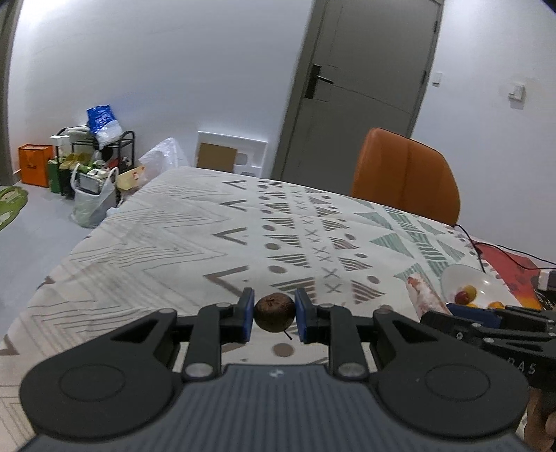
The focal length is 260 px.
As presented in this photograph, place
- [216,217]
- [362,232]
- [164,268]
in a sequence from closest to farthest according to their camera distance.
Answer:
[164,268], [216,217], [362,232]

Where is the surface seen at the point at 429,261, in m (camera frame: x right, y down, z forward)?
(0.253, 0.058, 0.377)

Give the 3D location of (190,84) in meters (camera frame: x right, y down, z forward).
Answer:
(-0.555, -0.899, 1.411)

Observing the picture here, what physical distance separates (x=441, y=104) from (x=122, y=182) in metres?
2.059

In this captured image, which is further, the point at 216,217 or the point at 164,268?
the point at 216,217

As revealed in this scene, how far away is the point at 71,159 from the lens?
4.676ft

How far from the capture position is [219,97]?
1.472 meters

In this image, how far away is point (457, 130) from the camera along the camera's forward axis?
3.716 ft

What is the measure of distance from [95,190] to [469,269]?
169.7 centimetres

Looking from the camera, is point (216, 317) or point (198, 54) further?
point (198, 54)

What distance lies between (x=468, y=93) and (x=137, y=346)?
5.416 ft

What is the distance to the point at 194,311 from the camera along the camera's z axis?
0.207 metres

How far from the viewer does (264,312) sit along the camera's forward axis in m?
0.123

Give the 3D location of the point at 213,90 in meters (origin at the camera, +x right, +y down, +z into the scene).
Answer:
(-0.405, -0.855, 1.444)

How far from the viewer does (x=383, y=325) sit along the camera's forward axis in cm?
8.2

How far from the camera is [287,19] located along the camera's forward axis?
4.018 feet

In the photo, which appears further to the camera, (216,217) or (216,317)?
(216,217)

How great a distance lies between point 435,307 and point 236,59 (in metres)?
1.653

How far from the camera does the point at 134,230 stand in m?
0.280

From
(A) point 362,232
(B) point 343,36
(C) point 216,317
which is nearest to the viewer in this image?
(C) point 216,317

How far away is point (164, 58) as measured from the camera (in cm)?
129.9

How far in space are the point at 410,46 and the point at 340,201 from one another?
5.326 ft

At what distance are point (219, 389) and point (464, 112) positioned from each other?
1.607 meters
